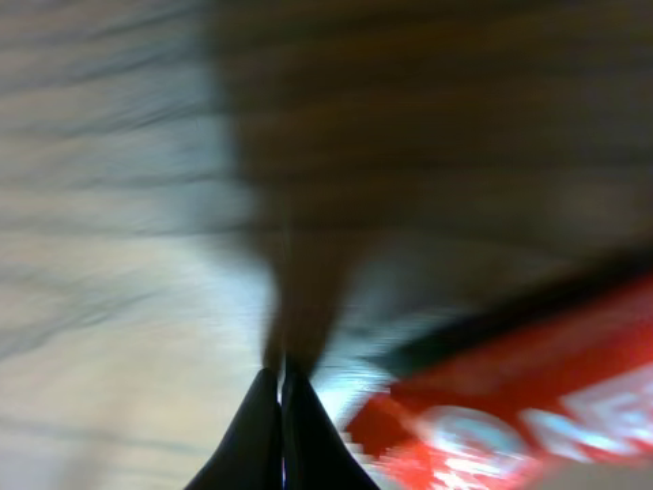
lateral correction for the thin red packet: right
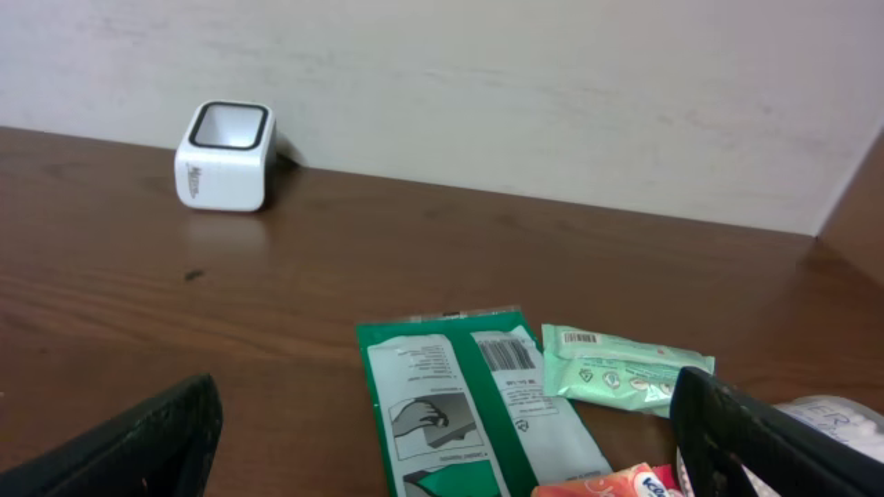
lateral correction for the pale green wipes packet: right
